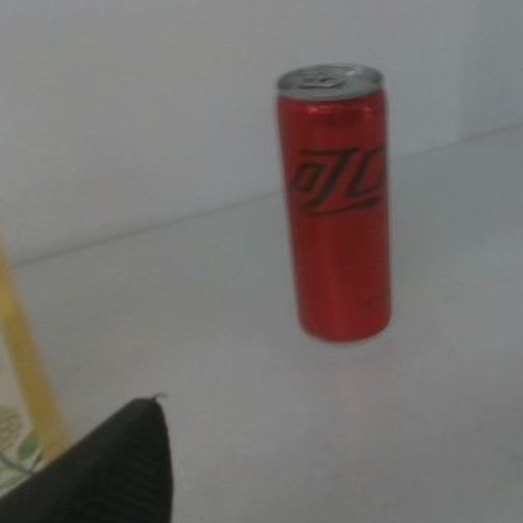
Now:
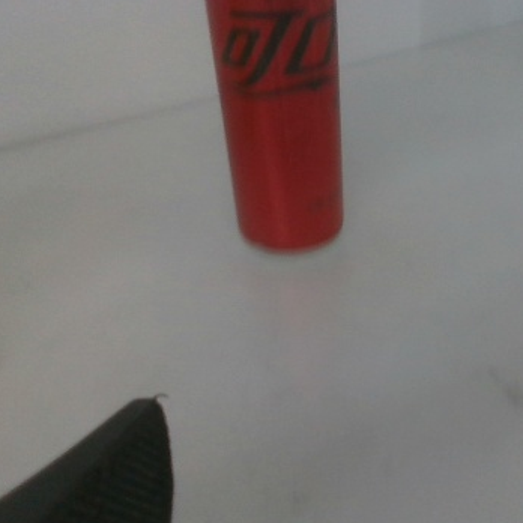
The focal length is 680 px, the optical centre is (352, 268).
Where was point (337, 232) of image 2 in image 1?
[386, 325]
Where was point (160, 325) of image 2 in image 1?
[233, 411]
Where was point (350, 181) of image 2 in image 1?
[397, 273]
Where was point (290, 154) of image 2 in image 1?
[347, 261]
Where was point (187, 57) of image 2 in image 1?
[249, 160]
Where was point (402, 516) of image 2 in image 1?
out of view
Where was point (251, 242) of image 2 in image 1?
[311, 334]
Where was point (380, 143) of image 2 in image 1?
[424, 237]
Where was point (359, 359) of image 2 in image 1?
[409, 445]
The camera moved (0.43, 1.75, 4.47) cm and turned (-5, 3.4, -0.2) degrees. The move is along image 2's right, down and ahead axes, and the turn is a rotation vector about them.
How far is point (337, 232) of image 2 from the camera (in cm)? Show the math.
In image 1: (386, 325)
Lens distortion: small
Corrected for the turn = (386, 325) rotated by (5, -3.4, 0.2) degrees = (345, 266)
Shift in y = 266 - 232 = 34 px
Pixels from centre = 266 - 268 = -2 px
Depth = (focal length × move down - pixels from centre × move ahead) / shift = (680 × 1.75 - (-2) × 4.47) / 34 = (1190 - (-8.94)) / 34 = 1198.94 / 34 = 35.3 cm
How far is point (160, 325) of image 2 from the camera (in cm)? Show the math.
In image 1: (233, 411)
Lens distortion: small
Corrected for the turn = (233, 411) rotated by (5, -3.4, 0.2) degrees = (193, 351)
Shift in x = 193 - 160 = 33 px
Pixels from centre = 193 - 352 = -159 px
Depth = (focal length × move right - pixels from centre × move ahead) / shift = (680 × 0.43 - (-159) × 4.47) / 33 = (292.4 - (-710.73)) / 33 = 1003.13 / 33 = 30.4 cm
